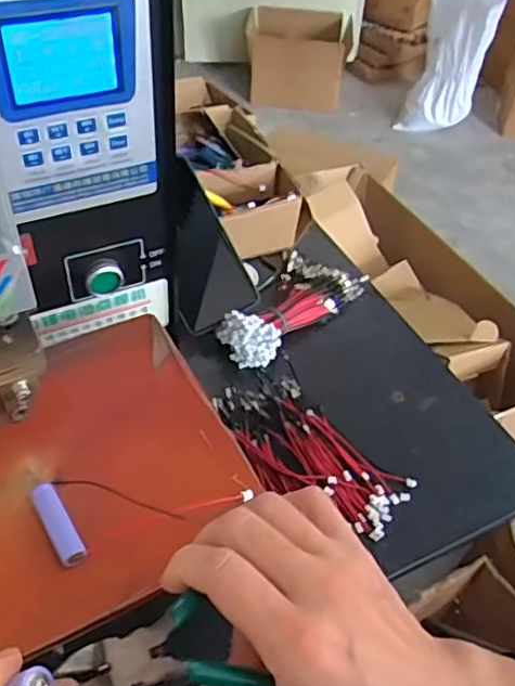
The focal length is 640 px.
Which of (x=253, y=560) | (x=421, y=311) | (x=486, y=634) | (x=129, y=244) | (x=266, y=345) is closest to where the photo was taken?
(x=253, y=560)

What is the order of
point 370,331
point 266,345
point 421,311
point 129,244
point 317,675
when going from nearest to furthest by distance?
point 317,675 < point 129,244 < point 266,345 < point 370,331 < point 421,311

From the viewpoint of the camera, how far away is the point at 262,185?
73.8 centimetres

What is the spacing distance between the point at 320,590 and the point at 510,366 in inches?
40.96

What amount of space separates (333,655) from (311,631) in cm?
1.2

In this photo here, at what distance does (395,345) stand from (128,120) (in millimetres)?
366

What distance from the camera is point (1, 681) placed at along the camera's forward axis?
213 millimetres

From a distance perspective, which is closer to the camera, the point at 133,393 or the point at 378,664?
the point at 378,664

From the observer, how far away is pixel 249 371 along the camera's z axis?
0.625m

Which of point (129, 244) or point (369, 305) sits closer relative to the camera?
point (129, 244)

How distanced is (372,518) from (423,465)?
8.4cm

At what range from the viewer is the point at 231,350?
628 millimetres

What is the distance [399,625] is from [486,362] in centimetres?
93.3

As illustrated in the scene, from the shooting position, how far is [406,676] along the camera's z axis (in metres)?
0.244

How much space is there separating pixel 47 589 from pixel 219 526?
14.2 centimetres

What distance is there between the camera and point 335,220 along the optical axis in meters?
1.452

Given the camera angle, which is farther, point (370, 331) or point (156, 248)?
point (370, 331)

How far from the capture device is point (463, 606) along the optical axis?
1.111 meters

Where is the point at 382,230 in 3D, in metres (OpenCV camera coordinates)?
(0.277, -0.251, 1.425)

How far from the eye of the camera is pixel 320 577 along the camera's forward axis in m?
0.246

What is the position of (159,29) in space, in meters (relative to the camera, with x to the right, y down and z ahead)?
(-0.058, -0.187, 0.380)

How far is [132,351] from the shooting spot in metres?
0.465

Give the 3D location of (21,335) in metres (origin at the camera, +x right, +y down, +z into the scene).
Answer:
(-0.126, -0.004, 0.335)
